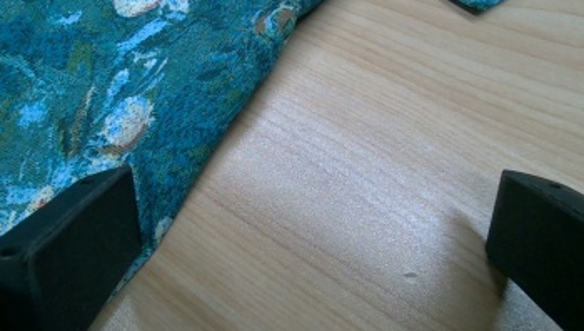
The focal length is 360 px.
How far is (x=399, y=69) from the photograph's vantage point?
0.124 metres

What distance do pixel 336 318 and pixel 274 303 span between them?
16 millimetres

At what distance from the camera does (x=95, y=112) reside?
0.112 metres

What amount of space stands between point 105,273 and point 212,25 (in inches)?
3.39

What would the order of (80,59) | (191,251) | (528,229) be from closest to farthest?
(528,229)
(191,251)
(80,59)

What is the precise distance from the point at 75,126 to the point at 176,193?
0.041 metres

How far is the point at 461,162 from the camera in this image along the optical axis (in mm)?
109

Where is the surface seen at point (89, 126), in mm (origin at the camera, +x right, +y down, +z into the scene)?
(-63, -12, 110)

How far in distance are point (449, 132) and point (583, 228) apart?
0.055 m

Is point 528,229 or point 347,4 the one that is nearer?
point 528,229

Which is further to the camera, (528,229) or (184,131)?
(184,131)

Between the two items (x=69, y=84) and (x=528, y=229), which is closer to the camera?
(x=528, y=229)

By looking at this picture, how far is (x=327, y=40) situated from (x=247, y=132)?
47mm

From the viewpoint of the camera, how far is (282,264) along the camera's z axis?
0.095 m

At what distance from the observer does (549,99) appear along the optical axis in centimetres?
12.0

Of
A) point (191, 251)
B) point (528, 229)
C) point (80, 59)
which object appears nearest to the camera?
point (528, 229)

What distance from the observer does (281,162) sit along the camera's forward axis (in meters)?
0.108

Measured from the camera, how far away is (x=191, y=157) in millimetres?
105

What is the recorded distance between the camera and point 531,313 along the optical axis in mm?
92

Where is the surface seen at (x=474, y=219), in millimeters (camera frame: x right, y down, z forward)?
(50, 15, 102)

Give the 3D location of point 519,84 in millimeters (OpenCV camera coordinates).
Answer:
(76, -27, 123)

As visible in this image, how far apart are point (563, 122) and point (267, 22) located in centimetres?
9.9

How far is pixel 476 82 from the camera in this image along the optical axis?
0.402 ft
